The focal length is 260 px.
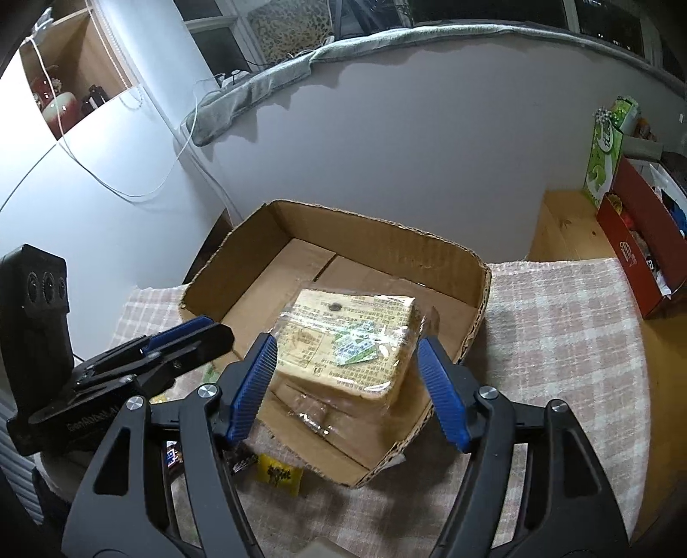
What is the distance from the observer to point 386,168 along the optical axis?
60.4cm

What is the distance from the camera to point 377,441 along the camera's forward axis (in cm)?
16.4

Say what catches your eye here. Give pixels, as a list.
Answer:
- red box (644, 241)
- green carton (608, 150)

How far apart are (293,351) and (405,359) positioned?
0.277 ft

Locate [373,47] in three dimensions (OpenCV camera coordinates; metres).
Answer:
(0.055, -0.436, 0.376)

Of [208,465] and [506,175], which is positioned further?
[506,175]

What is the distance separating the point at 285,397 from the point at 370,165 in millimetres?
553

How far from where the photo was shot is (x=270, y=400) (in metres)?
0.198

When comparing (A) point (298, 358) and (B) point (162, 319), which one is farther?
(B) point (162, 319)

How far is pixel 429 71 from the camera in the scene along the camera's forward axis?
1.306ft

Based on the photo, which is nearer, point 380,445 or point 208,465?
point 208,465

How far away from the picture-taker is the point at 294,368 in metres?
0.186

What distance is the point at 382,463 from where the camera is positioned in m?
0.107

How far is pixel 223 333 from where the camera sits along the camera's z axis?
13.5 centimetres

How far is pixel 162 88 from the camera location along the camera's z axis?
0.483m

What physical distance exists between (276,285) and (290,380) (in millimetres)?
127

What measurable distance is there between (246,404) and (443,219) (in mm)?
718

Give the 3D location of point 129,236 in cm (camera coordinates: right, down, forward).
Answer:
(-50.8, -8.3, 46.9)
